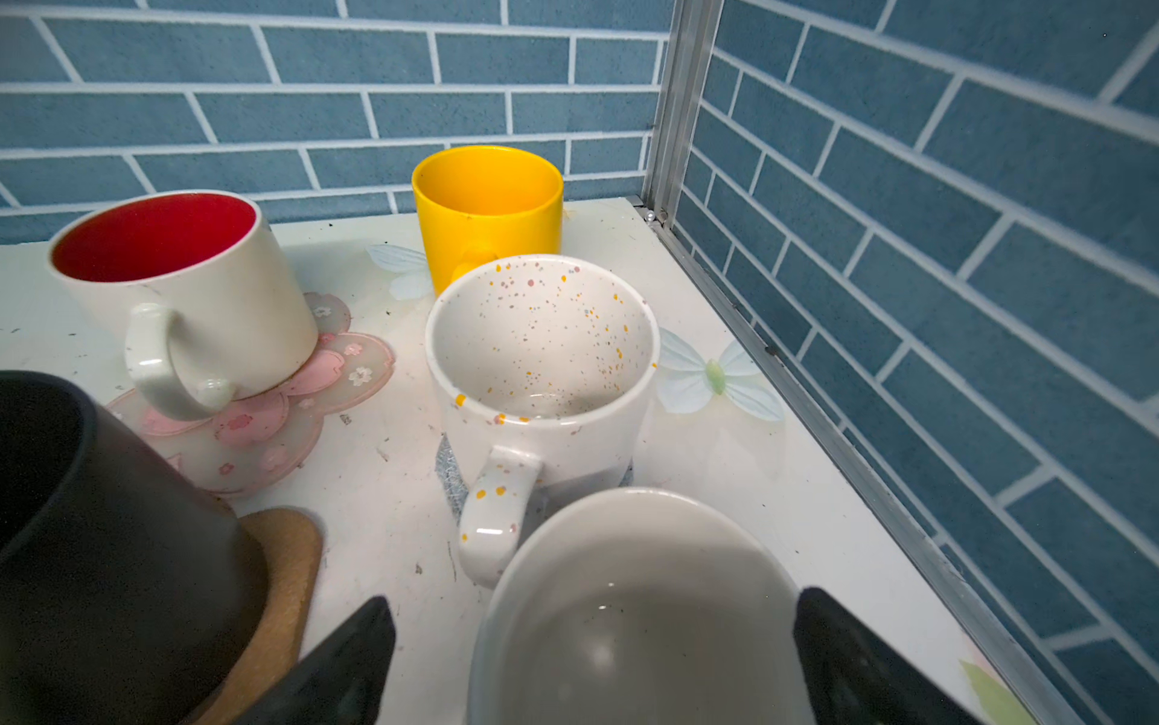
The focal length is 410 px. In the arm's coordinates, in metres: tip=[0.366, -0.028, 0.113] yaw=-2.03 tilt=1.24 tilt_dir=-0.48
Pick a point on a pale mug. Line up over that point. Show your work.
Pale mug: at (634, 679)
Going straight down, the gripper lands at: (569, 690)
Error right in the picture ≈ 0.026 m
Error up in the picture ≈ 0.004 m
Picture right, in the arm's axes = (cos(yaw), sin(yaw)) = (cos(-2.03), sin(-2.03)) = (-0.443, -0.896)
Picture up, in the arm's axes = (-sin(yaw), cos(yaw)) = (0.896, -0.443)
Move = error right × picture right + error up × picture up = 0.026 × (-0.443, -0.896) + 0.004 × (0.896, -0.443) = (-0.008, -0.025) m
Target = tip + move = (0.366, -0.028) + (-0.008, -0.025) = (0.358, -0.053) m
Length of the move = √((-0.008)² + (-0.025)²) = 0.026 m
Already lined up (within 0.02 m)? 0.026 ≥ 0.02, so no
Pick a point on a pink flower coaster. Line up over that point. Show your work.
Pink flower coaster: at (277, 415)
Going straight down, the gripper lands at: (569, 690)
Error right in the picture ≈ -0.176 m
Error up in the picture ≈ 0.118 m
Picture right, in the arm's axes = (cos(yaw), sin(yaw)) = (cos(-2.03), sin(-2.03)) = (-0.443, -0.896)
Picture up, in the arm's axes = (-sin(yaw), cos(yaw)) = (0.896, -0.443)
Move = error right × picture right + error up × picture up = -0.176 × (-0.443, -0.896) + 0.118 × (0.896, -0.443) = (0.184, 0.105) m
Target = tip + move = (0.366, -0.028) + (0.184, 0.105) = (0.550, 0.077) m
Length of the move = √(0.184² + 0.105²) = 0.212 m
Already lined up (within 0.02 m)? 0.212 ≥ 0.02, so no
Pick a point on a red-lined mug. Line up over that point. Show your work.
Red-lined mug: at (183, 296)
Going straight down, the gripper lands at: (569, 690)
Error right in the picture ≈ -0.187 m
Error up in the picture ≈ 0.124 m
Picture right, in the arm's axes = (cos(yaw), sin(yaw)) = (cos(-2.03), sin(-2.03)) = (-0.443, -0.896)
Picture up, in the arm's axes = (-sin(yaw), cos(yaw)) = (0.896, -0.443)
Move = error right × picture right + error up × picture up = -0.187 × (-0.443, -0.896) + 0.124 × (0.896, -0.443) = (0.194, 0.113) m
Target = tip + move = (0.366, -0.028) + (0.194, 0.113) = (0.560, 0.085) m
Length of the move = √(0.194² + 0.113²) = 0.225 m
Already lined up (within 0.02 m)? 0.225 ≥ 0.02, so no
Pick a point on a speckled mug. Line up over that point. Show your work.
Speckled mug: at (543, 353)
Going straight down, the gripper lands at: (569, 690)
Error right in the picture ≈ -0.022 m
Error up in the picture ≈ 0.134 m
Picture right, in the arm's axes = (cos(yaw), sin(yaw)) = (cos(-2.03), sin(-2.03)) = (-0.443, -0.896)
Picture up, in the arm's axes = (-sin(yaw), cos(yaw)) = (0.896, -0.443)
Move = error right × picture right + error up × picture up = -0.022 × (-0.443, -0.896) + 0.134 × (0.896, -0.443) = (0.130, -0.040) m
Target = tip + move = (0.366, -0.028) + (0.130, -0.040) = (0.496, -0.068) m
Length of the move = √(0.130² + (-0.040)²) = 0.136 m
Already lined up (within 0.02 m)? 0.136 ≥ 0.02, so no
